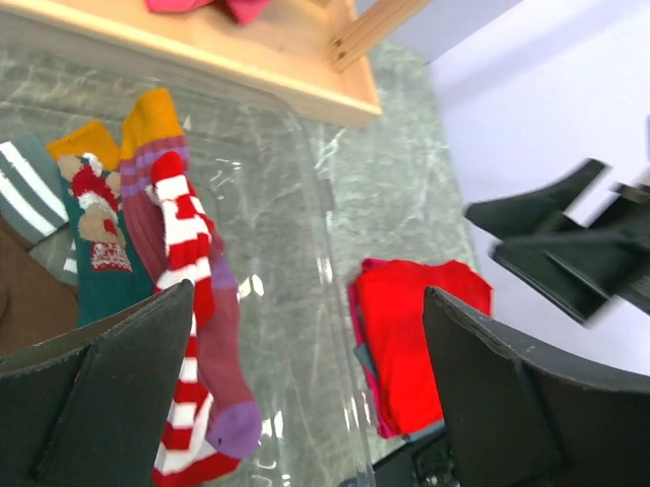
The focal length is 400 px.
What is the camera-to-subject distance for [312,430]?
0.438 meters

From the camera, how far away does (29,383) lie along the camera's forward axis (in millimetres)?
67

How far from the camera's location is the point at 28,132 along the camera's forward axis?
1.056 ft

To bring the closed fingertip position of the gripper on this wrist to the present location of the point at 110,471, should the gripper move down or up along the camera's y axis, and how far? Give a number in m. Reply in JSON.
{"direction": "down", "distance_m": 0.035}

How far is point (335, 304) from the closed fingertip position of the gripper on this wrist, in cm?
36.0

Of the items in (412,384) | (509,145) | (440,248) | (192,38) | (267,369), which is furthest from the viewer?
(509,145)

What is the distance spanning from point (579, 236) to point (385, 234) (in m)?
0.369

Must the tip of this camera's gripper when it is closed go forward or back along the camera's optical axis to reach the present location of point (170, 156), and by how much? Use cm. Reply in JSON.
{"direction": "forward", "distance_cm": 14.7}

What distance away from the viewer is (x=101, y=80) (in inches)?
14.77

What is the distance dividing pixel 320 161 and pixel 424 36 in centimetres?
47.3

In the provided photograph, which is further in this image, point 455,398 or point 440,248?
point 440,248

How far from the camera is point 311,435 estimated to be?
0.435 meters

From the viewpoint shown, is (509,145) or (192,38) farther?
(509,145)

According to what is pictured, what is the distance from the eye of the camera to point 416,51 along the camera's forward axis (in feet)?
2.860

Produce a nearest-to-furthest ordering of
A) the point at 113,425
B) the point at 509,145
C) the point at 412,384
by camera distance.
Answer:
the point at 113,425 → the point at 412,384 → the point at 509,145

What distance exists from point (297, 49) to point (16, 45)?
0.354 m

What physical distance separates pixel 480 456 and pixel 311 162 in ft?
1.147

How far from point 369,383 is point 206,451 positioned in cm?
24.0

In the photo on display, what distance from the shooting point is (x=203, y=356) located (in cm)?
34.5

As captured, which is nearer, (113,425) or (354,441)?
(113,425)

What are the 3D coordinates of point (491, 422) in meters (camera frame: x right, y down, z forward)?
(0.037, 0.039, 0.088)

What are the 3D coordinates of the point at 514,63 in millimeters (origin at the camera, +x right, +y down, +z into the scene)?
(383, -367, 789)

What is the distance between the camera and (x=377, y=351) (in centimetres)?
49.3

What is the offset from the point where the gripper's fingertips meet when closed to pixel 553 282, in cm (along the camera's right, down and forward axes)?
(16.5, 0.8, 12.4)

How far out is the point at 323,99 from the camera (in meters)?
0.524

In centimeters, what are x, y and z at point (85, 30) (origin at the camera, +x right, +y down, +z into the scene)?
(-20.0, -18.1, 33.0)

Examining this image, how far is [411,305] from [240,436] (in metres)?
0.294
